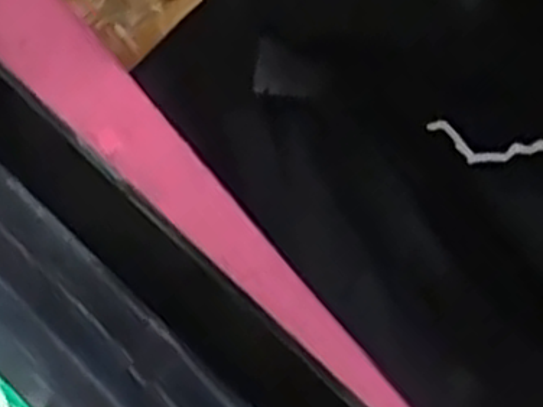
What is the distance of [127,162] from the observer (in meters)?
0.26

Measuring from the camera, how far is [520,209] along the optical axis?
391 mm

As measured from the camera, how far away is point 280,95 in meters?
0.43

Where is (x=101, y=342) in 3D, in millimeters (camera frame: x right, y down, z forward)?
(-41, 33, 246)

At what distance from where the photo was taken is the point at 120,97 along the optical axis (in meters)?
0.26

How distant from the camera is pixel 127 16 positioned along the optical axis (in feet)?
2.99

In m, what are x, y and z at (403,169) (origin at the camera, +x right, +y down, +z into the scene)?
(0.048, -0.013, 0.408)

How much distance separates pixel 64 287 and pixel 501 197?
0.20m

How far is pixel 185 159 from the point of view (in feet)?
0.87

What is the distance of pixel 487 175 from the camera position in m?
0.39

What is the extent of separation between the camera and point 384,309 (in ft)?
1.39

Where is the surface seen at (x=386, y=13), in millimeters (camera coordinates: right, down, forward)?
(40, -68, 392)

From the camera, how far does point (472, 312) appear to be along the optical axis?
0.40 m
